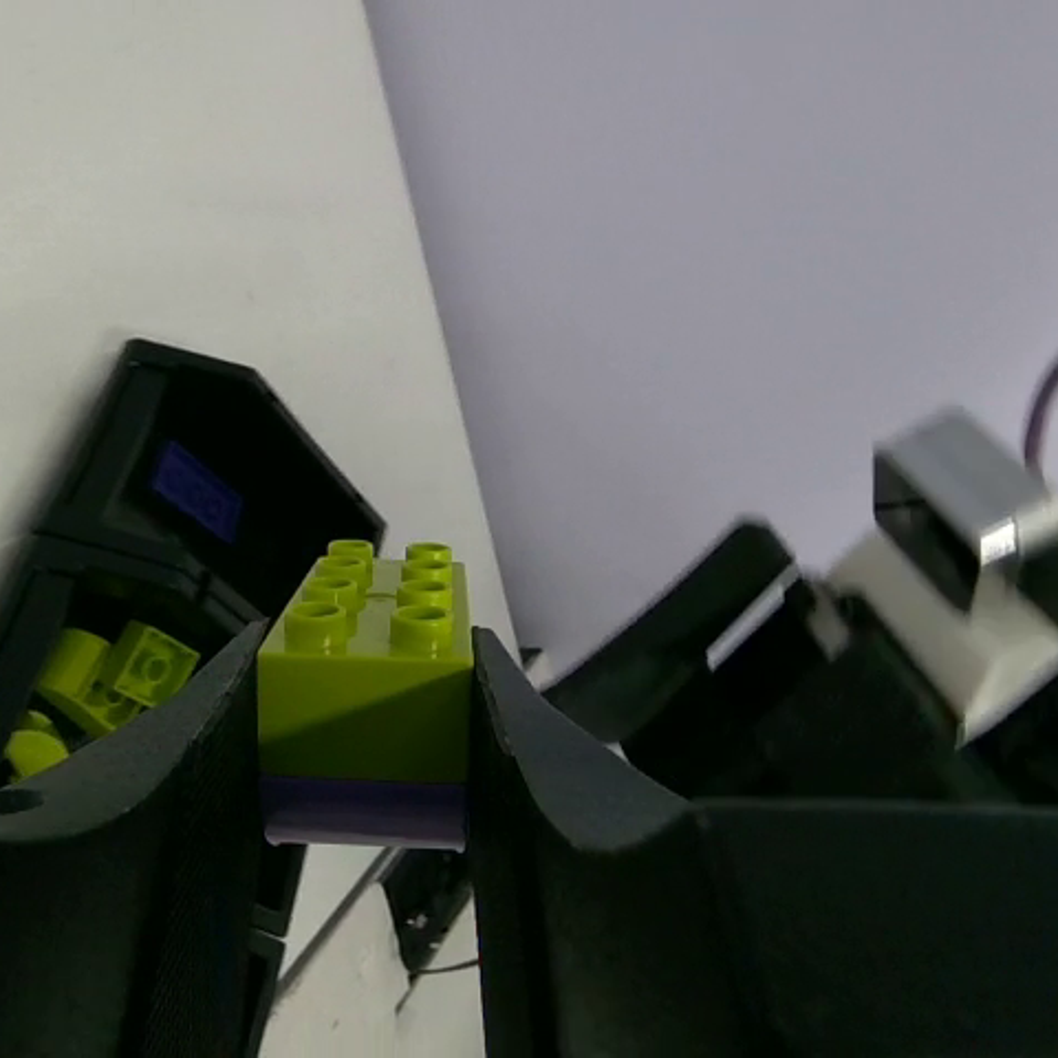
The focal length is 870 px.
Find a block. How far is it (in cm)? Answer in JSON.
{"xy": [366, 660], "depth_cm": 12.1}
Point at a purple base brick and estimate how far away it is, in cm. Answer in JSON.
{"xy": [307, 810], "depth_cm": 12.4}
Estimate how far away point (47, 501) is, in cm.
40.5
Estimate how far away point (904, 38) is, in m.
0.633
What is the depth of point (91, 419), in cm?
40.9
